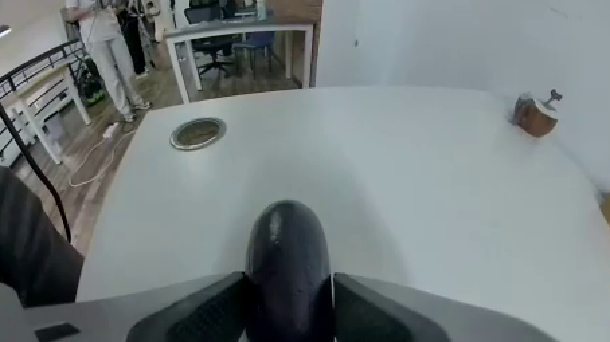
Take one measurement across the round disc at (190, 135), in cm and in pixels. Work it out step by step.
Actual size ≈ 7.0 cm
Edges: (171, 142), (225, 124)
Size in the image = √((225 − 171)² + (142 − 124)²) = 57 px
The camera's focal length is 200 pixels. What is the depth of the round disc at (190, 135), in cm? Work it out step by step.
Depth = focal length × actual size / size in the image = 200 × 7.0 / 57 = 24.6 cm
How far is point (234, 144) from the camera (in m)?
0.224
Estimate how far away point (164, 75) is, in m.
2.979
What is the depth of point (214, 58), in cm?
266.6
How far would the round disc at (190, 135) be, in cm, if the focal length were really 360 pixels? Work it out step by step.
Depth = focal length × actual size / size in the image = 360 × 7.0 / 57 = 44.2 cm
